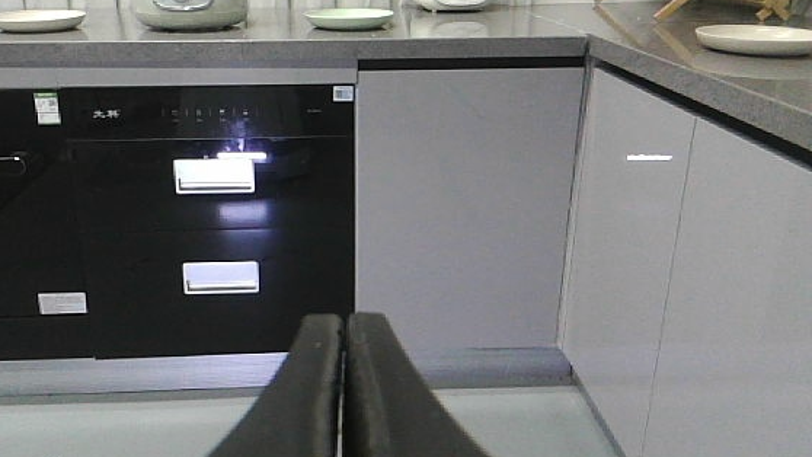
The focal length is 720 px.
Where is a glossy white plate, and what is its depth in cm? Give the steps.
Pixel: (361, 21)
Endpoints: (307, 19), (389, 19)
Size in the image = 389 - 307 = 82 px
Real size ≈ 17.2 cm
Distance from the camera = focal length · real size / size in the image = 720 · 17.2 / 82 = 151.0 cm
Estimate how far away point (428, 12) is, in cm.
184.2
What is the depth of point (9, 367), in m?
1.636
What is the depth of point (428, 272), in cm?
159.8
